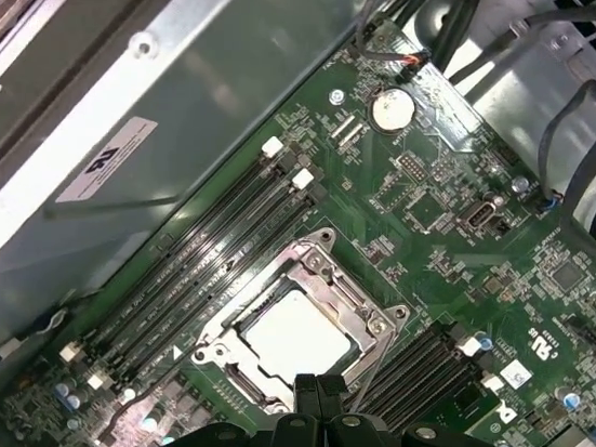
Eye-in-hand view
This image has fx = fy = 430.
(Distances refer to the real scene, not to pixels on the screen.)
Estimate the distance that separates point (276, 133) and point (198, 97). Close to 3.7 inches.
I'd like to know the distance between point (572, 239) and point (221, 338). About 7.3 inches.
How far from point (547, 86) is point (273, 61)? Around 6.1 inches, point to point.
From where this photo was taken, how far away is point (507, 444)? 9.0 inches from the camera.
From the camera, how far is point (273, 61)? Depth: 6.1 inches.
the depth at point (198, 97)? It's about 4.9 inches away.
